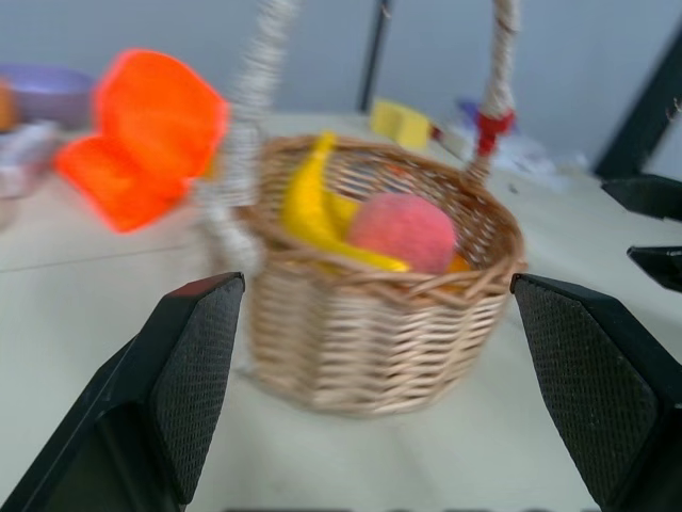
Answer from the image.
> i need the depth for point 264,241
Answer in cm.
20.2 cm.
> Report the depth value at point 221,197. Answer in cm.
19.7 cm.
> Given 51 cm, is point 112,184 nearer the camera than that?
Yes.
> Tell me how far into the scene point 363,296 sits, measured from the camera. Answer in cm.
20.1 cm.
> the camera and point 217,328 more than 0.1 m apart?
No.
